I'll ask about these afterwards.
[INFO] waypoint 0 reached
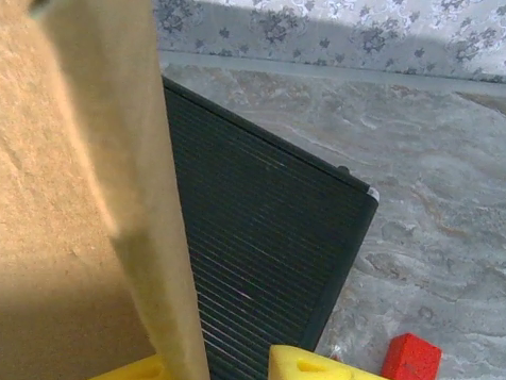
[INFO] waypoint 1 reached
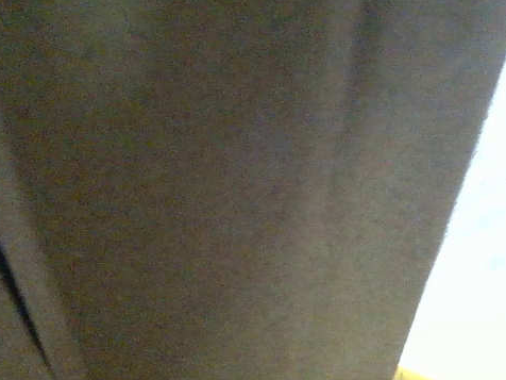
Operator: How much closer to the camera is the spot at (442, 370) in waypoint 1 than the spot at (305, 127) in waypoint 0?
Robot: 20.3 cm
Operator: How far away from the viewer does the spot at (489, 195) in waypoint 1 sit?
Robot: 18.3 cm
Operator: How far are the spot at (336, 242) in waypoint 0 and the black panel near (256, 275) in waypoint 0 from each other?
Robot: 6.8 cm
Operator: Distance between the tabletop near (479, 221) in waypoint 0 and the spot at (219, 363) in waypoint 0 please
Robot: 30.9 cm
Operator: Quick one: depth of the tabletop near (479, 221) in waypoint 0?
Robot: 42.7 cm
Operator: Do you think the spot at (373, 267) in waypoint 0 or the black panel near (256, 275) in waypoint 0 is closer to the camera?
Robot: the black panel near (256, 275) in waypoint 0
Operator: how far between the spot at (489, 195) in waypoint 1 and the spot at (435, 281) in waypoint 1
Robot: 5.3 cm
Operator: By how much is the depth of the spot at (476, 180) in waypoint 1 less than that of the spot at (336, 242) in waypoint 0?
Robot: 13.7 cm
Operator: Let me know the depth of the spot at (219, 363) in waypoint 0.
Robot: 26.1 cm
